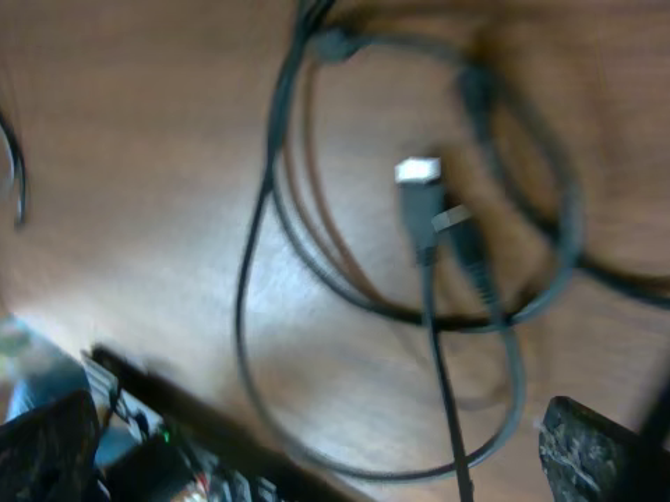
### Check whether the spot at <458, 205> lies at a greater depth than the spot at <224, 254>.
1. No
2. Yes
1.

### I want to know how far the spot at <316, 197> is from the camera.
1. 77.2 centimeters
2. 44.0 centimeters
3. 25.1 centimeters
3.

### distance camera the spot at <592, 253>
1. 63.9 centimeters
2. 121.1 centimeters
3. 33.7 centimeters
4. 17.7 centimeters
4.

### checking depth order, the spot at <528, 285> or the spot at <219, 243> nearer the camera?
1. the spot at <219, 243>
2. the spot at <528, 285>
2.

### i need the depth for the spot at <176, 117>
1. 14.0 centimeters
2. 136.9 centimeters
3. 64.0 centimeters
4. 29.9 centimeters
4.

